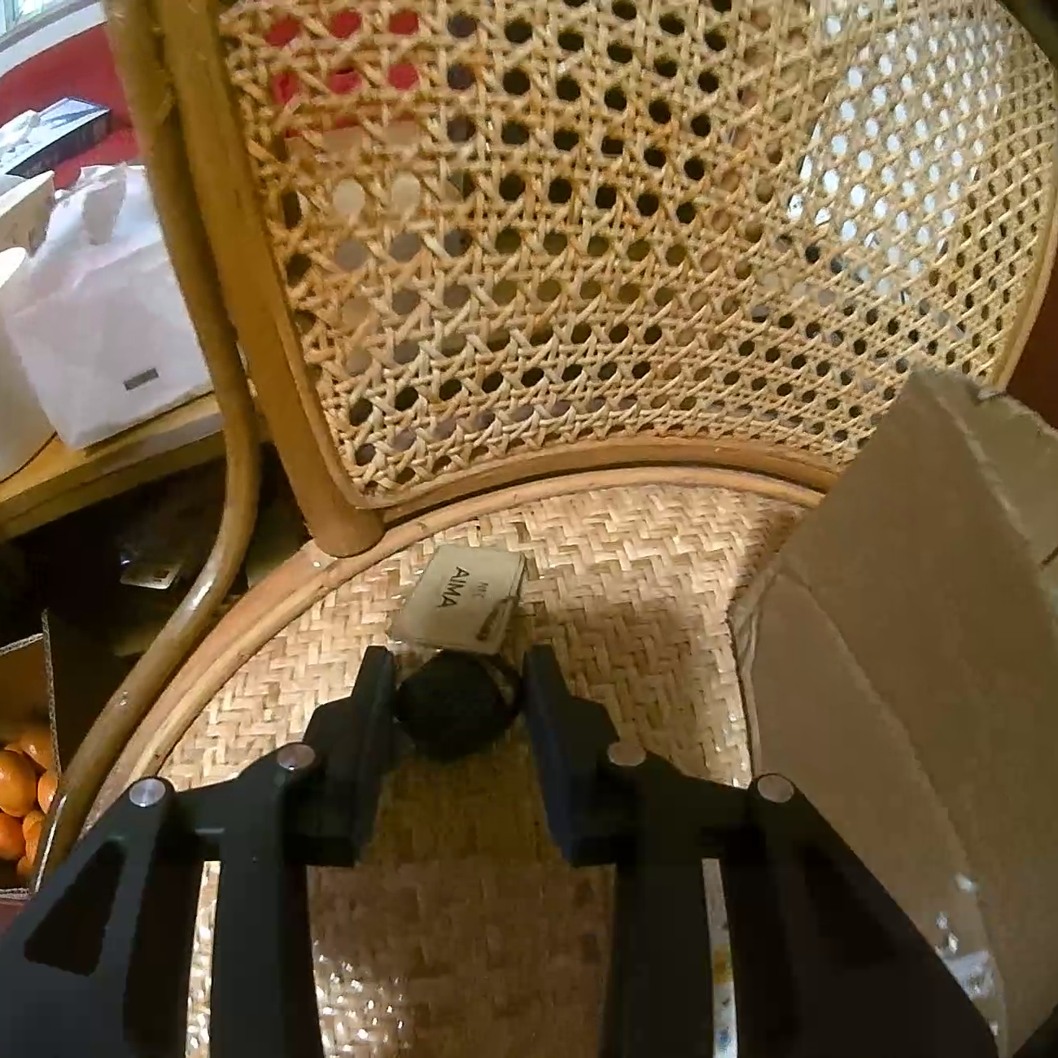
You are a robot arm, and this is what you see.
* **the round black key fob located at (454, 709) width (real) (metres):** 0.031
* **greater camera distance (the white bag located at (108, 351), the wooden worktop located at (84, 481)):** wooden worktop
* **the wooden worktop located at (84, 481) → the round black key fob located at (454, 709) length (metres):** 0.195
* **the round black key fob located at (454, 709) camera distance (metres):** 0.120
